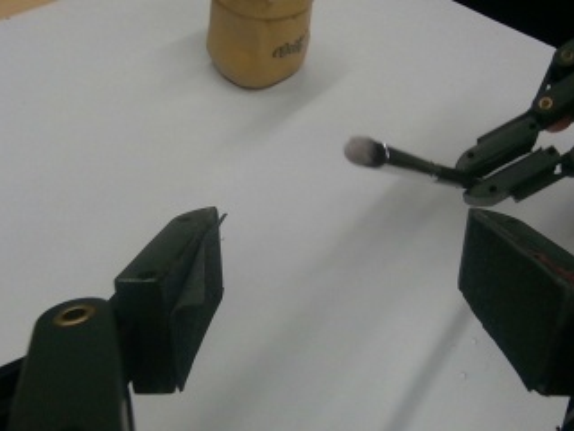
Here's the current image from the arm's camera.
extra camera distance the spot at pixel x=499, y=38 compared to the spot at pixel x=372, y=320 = 19 centimetres
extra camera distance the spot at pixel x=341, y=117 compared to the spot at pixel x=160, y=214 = 7 centimetres
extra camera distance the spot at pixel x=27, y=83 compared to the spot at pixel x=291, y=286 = 7 centimetres
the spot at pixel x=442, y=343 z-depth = 22 centimetres
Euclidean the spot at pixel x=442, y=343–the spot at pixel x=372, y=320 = 4 centimetres
